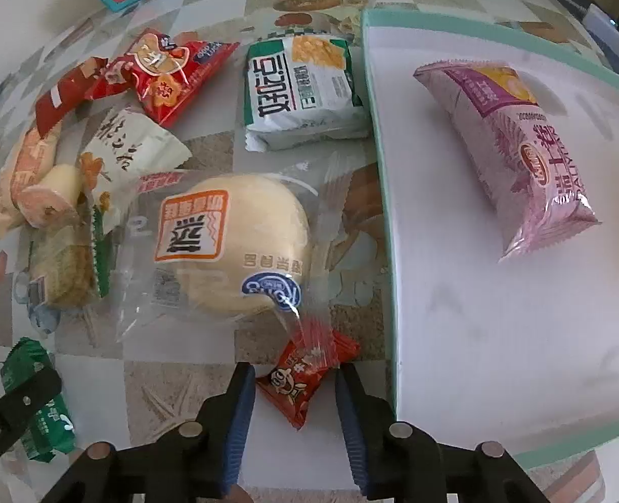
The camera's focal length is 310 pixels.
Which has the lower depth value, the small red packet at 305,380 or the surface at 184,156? Should be the small red packet at 305,380.
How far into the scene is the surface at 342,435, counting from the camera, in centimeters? I'd estimate 11.8 cm.
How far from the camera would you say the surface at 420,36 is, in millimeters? 151 mm.
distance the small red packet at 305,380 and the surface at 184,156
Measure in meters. Straight line: 0.122 m.
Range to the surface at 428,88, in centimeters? It's roughly 13.5 cm from the lens.
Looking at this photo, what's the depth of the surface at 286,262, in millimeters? 101 mm from the camera.
